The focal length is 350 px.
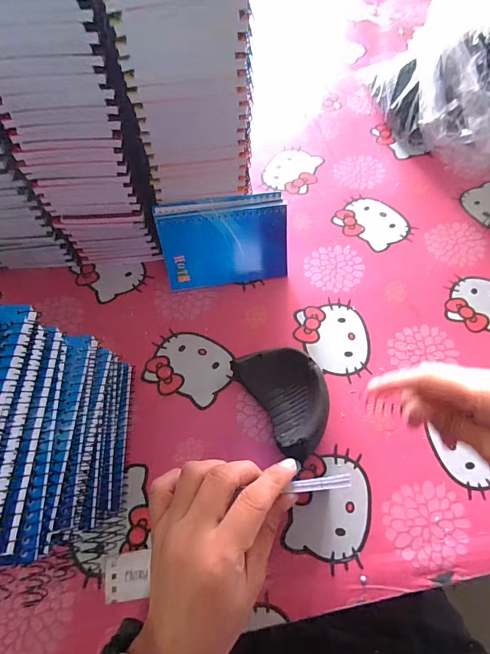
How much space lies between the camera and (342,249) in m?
0.416

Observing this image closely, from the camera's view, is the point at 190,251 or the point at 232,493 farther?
the point at 190,251

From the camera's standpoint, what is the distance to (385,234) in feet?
1.380

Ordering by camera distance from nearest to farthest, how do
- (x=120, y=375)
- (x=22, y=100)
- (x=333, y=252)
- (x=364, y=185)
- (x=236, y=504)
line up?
(x=236, y=504)
(x=22, y=100)
(x=120, y=375)
(x=333, y=252)
(x=364, y=185)

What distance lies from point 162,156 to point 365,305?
250 millimetres

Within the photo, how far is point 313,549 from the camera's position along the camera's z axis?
0.286 m

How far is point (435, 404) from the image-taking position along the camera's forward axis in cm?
24.0

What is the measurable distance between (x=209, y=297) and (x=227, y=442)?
0.517 ft

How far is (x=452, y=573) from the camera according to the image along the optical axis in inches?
10.81

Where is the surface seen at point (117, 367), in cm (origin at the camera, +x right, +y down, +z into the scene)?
(-12.0, 3.8, 33.2)

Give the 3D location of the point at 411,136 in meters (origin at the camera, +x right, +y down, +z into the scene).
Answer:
(0.221, -0.252, 0.470)

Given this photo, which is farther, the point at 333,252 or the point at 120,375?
the point at 333,252

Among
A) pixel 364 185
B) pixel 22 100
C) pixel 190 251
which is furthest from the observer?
pixel 364 185

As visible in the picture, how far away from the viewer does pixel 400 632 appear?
324 millimetres

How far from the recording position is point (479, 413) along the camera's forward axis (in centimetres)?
22.0

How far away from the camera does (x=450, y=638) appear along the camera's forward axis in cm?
33.7

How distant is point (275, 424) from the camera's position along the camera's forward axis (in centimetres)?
31.6

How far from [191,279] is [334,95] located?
388 mm

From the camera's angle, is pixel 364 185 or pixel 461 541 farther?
pixel 364 185

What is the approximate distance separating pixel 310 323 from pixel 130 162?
23.0 centimetres

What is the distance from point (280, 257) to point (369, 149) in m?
0.242

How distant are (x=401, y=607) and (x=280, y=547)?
6.33 inches

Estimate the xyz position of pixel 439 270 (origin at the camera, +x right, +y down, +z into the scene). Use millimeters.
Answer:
(217, -63, 396)
